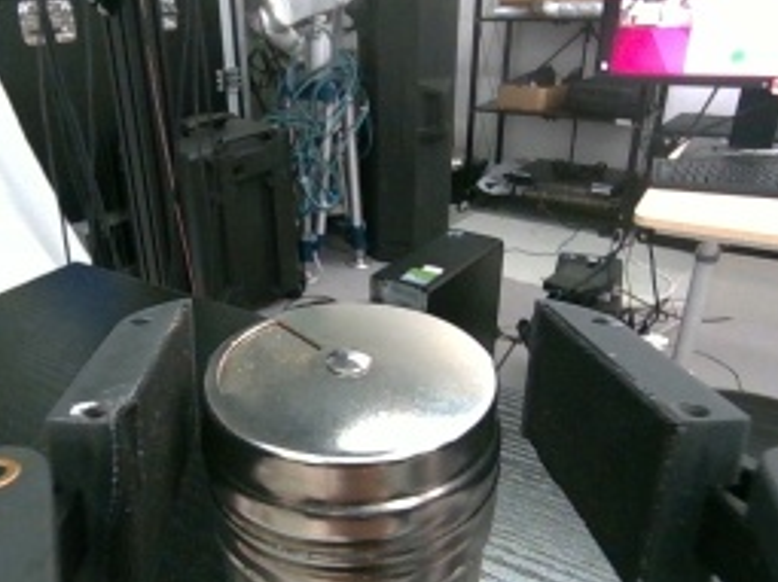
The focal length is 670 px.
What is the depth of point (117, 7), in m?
1.190
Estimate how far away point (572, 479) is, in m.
0.090
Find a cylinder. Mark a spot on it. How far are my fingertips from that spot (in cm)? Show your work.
Where the fingertips would meet: at (354, 350), depth ~ 11.2 cm
Cylinder: at (352, 434), depth ~ 7.1 cm
Ahead = object depth - fingertip depth = 7.1 - 11.2 = -4.1 cm
Right of the fingertips ~ -0.3 cm
Down from the fingertips ~ 0.7 cm
Total distance = sqrt(ahead**2 + right**2 + down**2) = sqrt((-4.1)**2 + (-0.3)**2 + 0.7**2) = 4.2 cm
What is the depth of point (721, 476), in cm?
7.0
